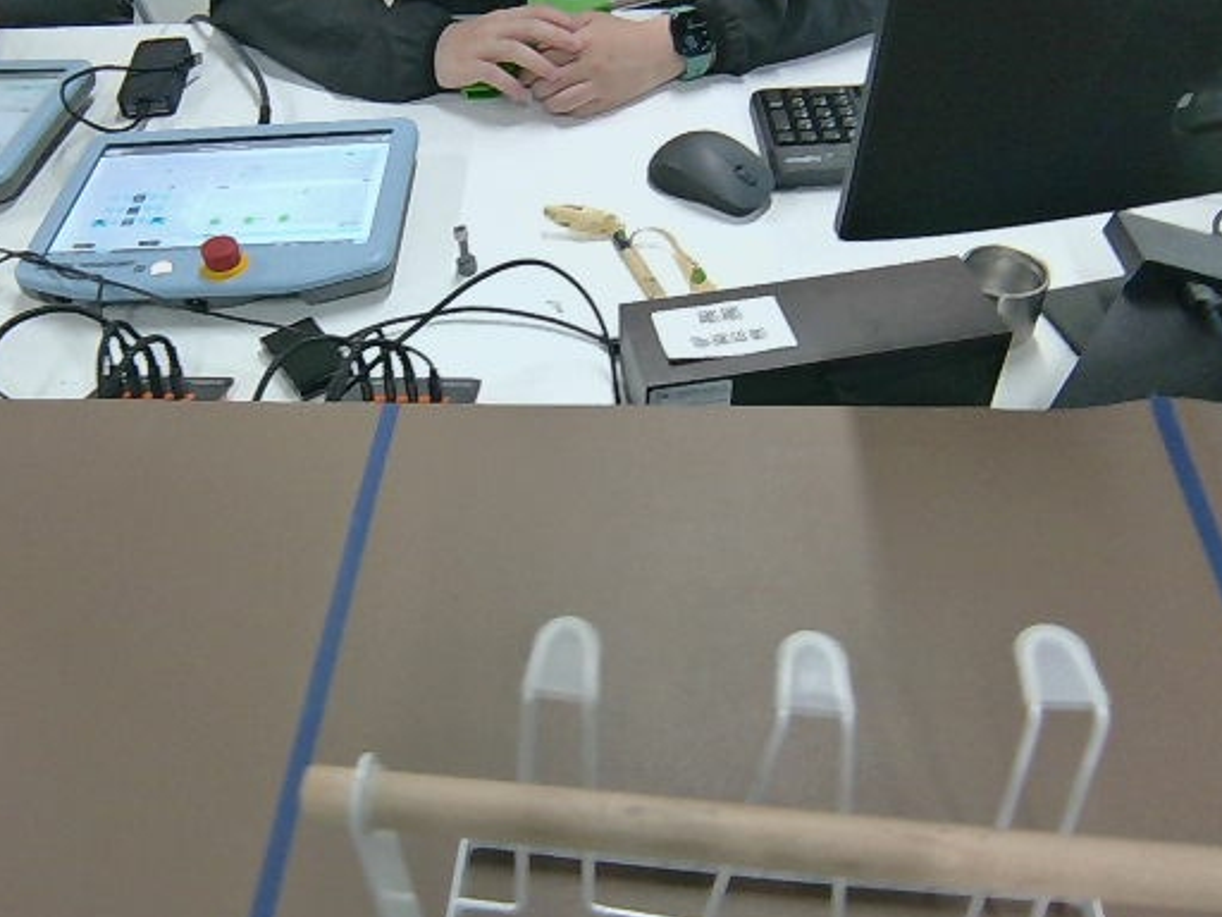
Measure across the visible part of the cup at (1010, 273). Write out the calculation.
Real size ≈ 5.4 cm
Edge pixels: (991, 246), (1038, 313)
Size in pixels = √((1038 − 991)² + (313 − 246)²) = 82 px
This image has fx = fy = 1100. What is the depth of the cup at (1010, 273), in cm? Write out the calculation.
Depth = focal length × real size / size in pixels = 1100 × 5.4 / 82 = 72.4 cm
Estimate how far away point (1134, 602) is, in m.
0.484
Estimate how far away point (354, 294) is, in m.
0.843
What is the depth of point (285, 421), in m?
0.605
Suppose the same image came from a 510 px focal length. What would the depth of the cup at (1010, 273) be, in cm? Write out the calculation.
Depth = focal length × real size / size in pixels = 510 × 5.4 / 82 = 33.6 cm
